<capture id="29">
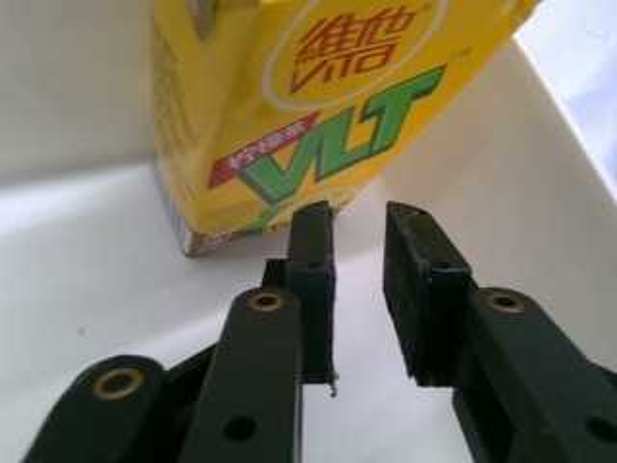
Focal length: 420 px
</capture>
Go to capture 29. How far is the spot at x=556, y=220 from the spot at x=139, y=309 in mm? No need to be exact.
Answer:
128 mm
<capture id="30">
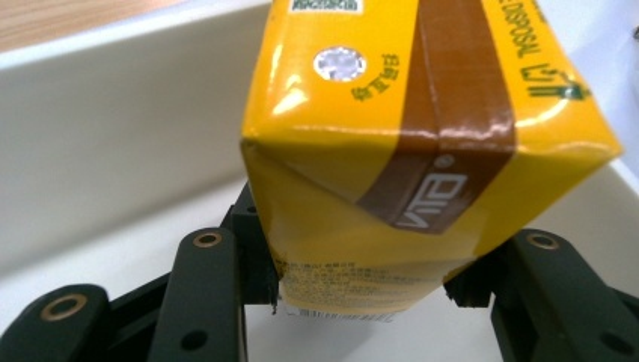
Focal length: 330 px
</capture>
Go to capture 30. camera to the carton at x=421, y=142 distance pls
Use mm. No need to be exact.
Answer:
40 mm
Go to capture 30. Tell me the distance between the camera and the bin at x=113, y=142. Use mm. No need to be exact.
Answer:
102 mm
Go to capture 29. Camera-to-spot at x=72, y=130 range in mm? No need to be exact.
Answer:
129 mm
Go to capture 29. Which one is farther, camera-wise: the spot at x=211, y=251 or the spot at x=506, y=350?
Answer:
The spot at x=211, y=251
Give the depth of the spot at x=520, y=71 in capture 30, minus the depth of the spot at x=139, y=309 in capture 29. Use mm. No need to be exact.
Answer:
-88 mm
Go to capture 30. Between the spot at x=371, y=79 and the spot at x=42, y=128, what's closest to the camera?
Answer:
The spot at x=371, y=79
